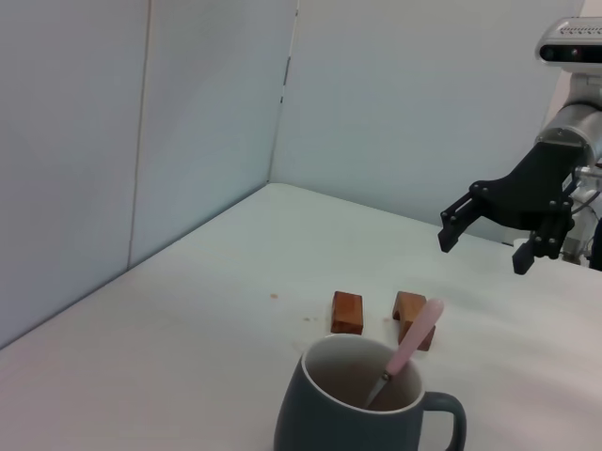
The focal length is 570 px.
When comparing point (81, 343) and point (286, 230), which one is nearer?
point (81, 343)

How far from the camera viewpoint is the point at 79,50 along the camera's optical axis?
44.3 cm

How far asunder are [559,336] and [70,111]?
1.787ft

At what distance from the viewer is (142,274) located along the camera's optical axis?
60.5 centimetres

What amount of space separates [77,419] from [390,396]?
0.717 ft

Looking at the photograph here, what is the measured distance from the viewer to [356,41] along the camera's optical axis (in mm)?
870

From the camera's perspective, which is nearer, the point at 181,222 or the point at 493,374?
the point at 493,374

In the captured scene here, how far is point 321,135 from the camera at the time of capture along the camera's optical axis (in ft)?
3.049

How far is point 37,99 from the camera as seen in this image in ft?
1.363

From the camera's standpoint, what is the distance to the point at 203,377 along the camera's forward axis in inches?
18.56

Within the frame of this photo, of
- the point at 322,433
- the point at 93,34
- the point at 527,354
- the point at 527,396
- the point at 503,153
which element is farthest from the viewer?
the point at 503,153

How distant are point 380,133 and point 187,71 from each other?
15.32 inches

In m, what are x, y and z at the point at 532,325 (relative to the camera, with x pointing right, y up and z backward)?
(0.269, -0.111, -0.653)

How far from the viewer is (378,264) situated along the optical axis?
2.404ft

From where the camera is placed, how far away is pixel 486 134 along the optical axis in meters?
0.872

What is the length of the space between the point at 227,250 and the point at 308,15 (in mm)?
406

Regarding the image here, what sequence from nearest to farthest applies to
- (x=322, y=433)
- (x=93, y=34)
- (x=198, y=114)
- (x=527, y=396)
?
(x=322, y=433)
(x=93, y=34)
(x=527, y=396)
(x=198, y=114)

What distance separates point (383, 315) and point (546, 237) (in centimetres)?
18.7

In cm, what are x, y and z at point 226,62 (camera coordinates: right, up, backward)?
(-8.2, 19.9, -69.1)

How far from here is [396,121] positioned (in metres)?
0.896

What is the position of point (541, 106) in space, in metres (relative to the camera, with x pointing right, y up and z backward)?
(0.360, 0.177, -0.845)

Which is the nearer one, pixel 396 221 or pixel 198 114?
pixel 198 114

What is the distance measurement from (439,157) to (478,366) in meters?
0.424
